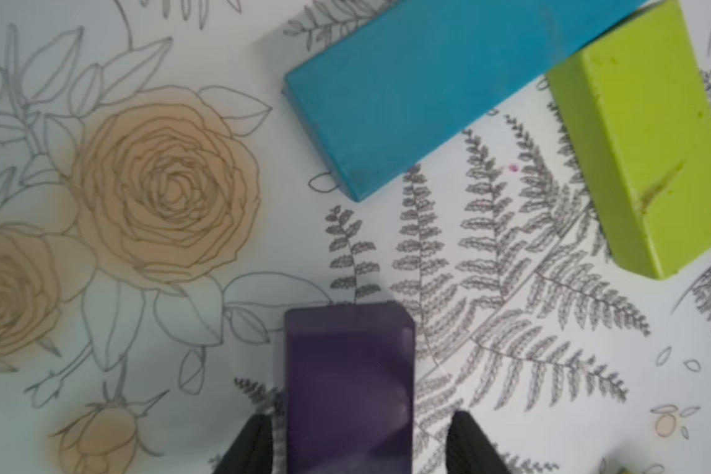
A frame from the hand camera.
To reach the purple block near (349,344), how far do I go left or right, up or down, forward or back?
The TCP reaches the purple block near (349,344) after a tool-frame translation of 0.1 cm left, 2.2 cm up and 0.3 cm forward.
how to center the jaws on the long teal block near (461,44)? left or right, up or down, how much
The lateral and vertical move bringing the gripper in line with the long teal block near (461,44) is 2.3 cm right and 7.5 cm up.
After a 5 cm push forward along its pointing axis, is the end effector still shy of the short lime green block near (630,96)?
no
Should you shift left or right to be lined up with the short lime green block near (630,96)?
To center on the short lime green block near (630,96), the arm must translate right.
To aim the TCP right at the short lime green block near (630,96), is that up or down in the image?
To aim directly at the short lime green block near (630,96), the end effector must shift, in its own camera frame, up.
